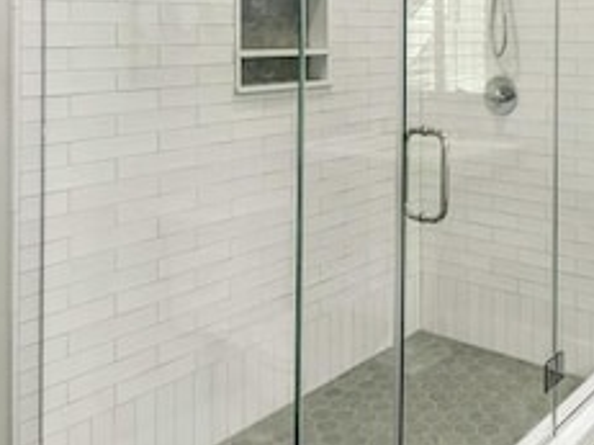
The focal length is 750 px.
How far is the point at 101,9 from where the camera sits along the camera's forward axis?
2.25 m

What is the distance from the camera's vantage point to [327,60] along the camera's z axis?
1.66 metres

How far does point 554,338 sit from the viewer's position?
2574 millimetres

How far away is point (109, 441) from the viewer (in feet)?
7.91

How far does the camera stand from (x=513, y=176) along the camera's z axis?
2.31 meters

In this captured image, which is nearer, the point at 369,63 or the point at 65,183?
the point at 369,63

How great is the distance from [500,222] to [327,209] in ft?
2.57

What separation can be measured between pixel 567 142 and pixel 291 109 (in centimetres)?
128

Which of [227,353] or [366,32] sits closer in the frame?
[366,32]

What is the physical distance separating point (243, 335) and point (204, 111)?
23.3 inches

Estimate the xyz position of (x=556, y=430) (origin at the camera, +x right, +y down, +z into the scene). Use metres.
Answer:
(0.90, 0.72, 2.55)

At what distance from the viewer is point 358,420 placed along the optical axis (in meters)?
1.87

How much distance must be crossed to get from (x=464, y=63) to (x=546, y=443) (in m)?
1.32

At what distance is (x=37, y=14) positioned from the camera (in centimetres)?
228

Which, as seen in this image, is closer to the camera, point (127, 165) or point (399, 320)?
point (399, 320)

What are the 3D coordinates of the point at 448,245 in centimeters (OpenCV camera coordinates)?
(43, 6, 207)

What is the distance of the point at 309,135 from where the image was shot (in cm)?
165

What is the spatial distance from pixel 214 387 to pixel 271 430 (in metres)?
0.33

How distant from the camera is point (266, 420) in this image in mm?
1939

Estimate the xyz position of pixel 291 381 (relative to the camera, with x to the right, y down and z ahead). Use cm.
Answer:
(1, 35, 177)

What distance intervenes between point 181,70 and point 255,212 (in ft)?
1.47
